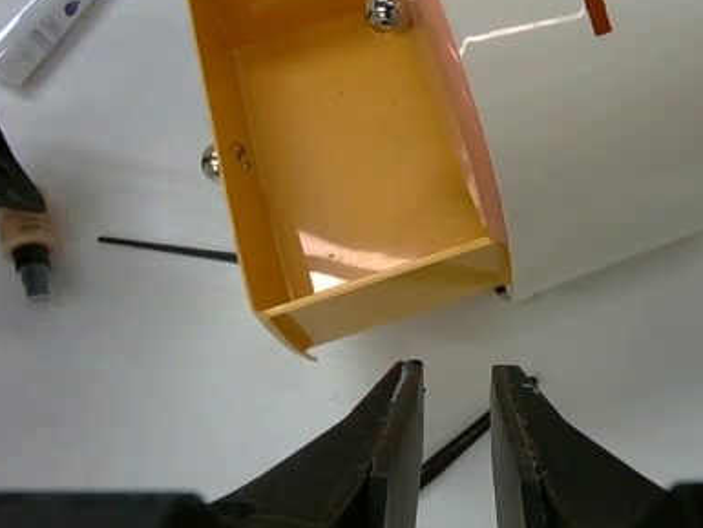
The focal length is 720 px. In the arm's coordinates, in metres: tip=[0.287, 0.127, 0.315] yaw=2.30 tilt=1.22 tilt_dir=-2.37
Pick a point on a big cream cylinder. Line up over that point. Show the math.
Big cream cylinder: at (640, 8)
Where the gripper would land: (512, 494)
Error right in the picture ~ 0.061 m
Error up in the picture ~ 0.156 m
Picture right, in the arm's axes = (cos(yaw), sin(yaw)) = (cos(2.30), sin(2.30)) = (-0.666, 0.746)
Picture up, in the arm's axes = (-sin(yaw), cos(yaw)) = (-0.746, -0.666)
Move = error right * picture right + error up * picture up = 0.061 * (-0.666, 0.746) + 0.156 * (-0.746, -0.666) = (-0.157, -0.058) m
New position = tip + move = (0.287, 0.127) + (-0.157, -0.058) = (0.130, 0.069) m
Length of the move = sqrt((-0.157)**2 + (-0.058)**2) = 0.167 m
Lined up before the move (within 0.02 m)? 0.167 >= 0.02, so no
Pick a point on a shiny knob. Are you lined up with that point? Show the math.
Shiny knob: at (384, 8)
Where the gripper would land: (512, 494)
Error right in the picture ~ -0.042 m
Error up in the picture ~ 0.187 m
Picture right, in the arm's axes = (cos(yaw), sin(yaw)) = (cos(2.30), sin(2.30)) = (-0.666, 0.746)
Picture up, in the arm's axes = (-sin(yaw), cos(yaw)) = (-0.746, -0.666)
Move = error right * picture right + error up * picture up = -0.042 * (-0.666, 0.746) + 0.187 * (-0.746, -0.666) = (-0.112, -0.156) m
New position = tip + move = (0.287, 0.127) + (-0.112, -0.156) = (0.175, -0.029) m
Length of the move = sqrt((-0.112)**2 + (-0.156)**2) = 0.192 m
Lined up (within 0.02 m)? 0.192 >= 0.02, so no
